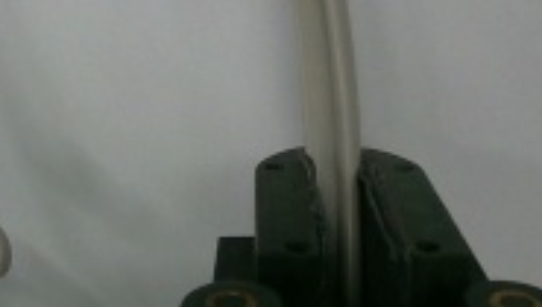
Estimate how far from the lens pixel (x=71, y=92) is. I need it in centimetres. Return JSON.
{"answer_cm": 12.8}

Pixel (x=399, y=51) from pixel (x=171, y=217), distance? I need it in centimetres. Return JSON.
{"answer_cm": 5.4}

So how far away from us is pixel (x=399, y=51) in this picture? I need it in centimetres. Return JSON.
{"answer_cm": 12.1}

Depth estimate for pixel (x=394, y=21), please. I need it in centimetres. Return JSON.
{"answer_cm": 12.2}

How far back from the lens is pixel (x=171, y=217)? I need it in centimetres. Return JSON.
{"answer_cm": 12.1}

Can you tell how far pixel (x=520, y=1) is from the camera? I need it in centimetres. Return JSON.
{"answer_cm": 12.0}

